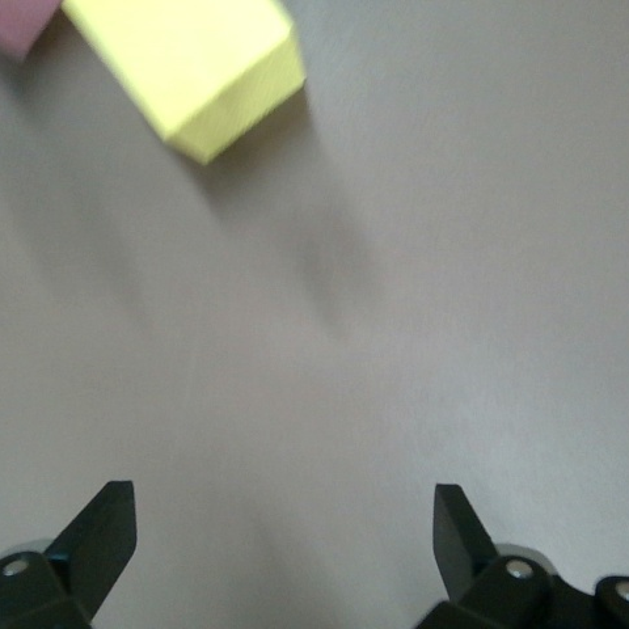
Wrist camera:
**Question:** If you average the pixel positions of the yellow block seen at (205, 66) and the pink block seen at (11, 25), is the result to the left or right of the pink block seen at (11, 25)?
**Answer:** Right.

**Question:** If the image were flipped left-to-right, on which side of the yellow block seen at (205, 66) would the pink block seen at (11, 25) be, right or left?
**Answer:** Right.

